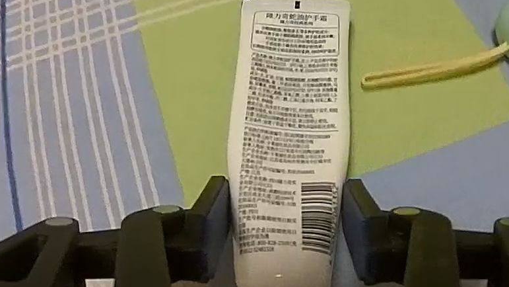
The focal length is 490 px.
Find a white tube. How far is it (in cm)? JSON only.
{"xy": [287, 143], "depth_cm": 16.2}
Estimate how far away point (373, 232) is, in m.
0.11
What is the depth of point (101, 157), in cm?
19.1
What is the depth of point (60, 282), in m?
0.07
